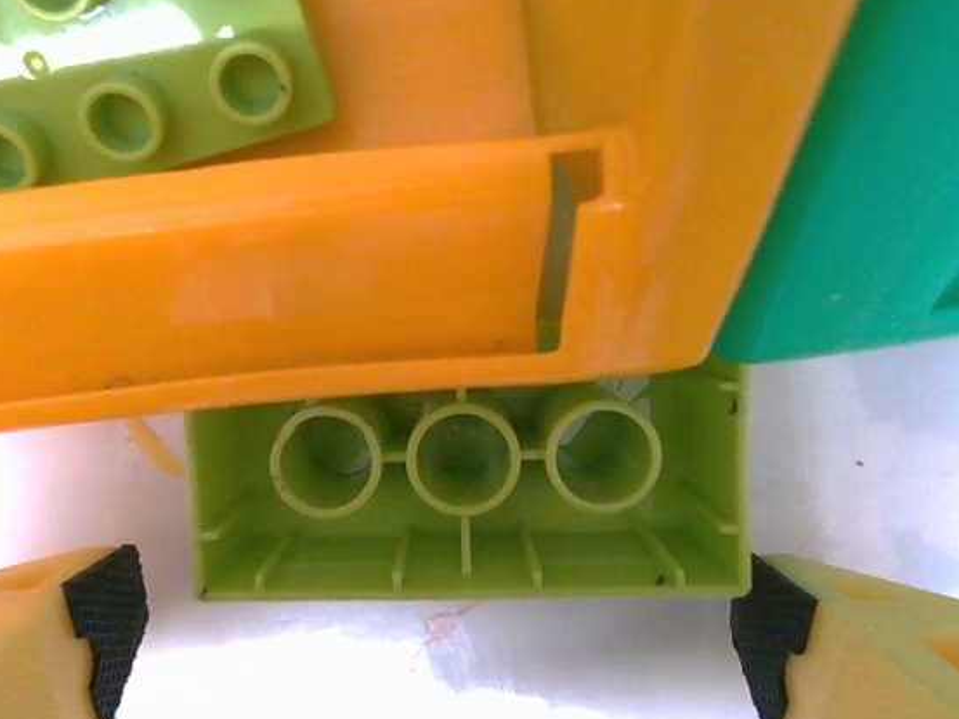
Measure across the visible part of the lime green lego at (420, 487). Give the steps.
Actual size ≈ 6.7 cm
Endpoints: (193, 494), (743, 478)
Apparent size = √((743 - 193)² + (494 - 478)²) = 550 px
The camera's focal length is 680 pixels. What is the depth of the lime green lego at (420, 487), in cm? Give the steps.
Depth = focal length × actual size / apparent size = 680 × 6.7 / 550 = 8.3 cm
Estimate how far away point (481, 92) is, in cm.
9.2
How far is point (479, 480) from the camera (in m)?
0.09
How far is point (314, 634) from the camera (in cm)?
10.3
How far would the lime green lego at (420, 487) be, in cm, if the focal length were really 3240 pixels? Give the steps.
Depth = focal length × actual size / apparent size = 3240 × 6.7 / 550 = 39.5 cm
